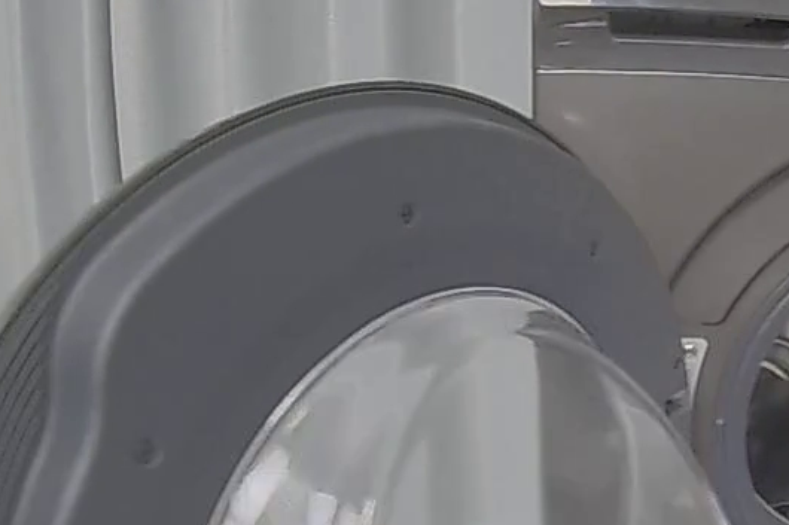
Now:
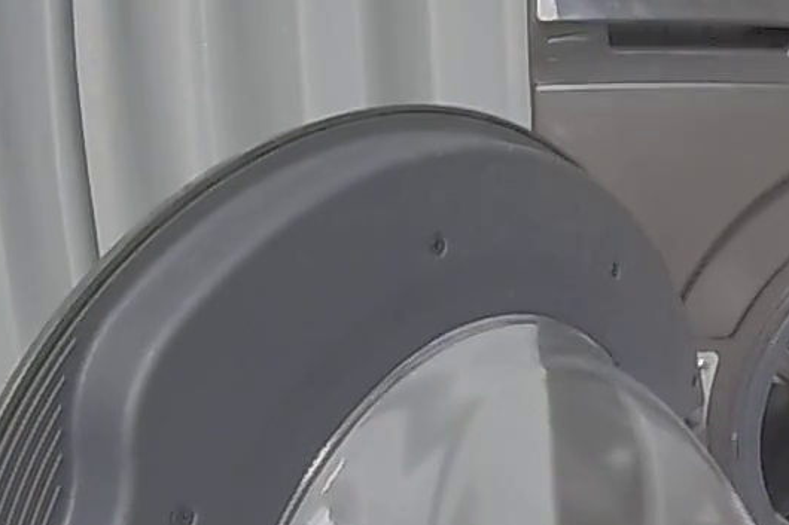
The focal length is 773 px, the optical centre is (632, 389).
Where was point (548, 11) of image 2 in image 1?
out of view
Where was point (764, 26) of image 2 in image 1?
[765, 18]
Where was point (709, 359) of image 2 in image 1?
[696, 344]
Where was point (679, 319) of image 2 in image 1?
[665, 303]
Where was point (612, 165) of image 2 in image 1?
[609, 150]
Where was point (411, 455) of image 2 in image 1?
[372, 411]
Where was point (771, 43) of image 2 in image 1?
[771, 36]
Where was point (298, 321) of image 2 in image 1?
[268, 279]
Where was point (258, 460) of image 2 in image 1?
[223, 404]
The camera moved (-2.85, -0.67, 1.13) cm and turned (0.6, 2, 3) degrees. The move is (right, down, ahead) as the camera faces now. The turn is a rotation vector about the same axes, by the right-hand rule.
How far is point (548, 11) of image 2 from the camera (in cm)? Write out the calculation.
Same point in image 1: out of view, so can't triangulate
Estimated depth ≈ 45.1 cm
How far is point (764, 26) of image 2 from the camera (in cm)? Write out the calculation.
Same point in image 1: (765, 18)
Lens distortion: too large to triangulate
Estimated depth ≈ 46.4 cm
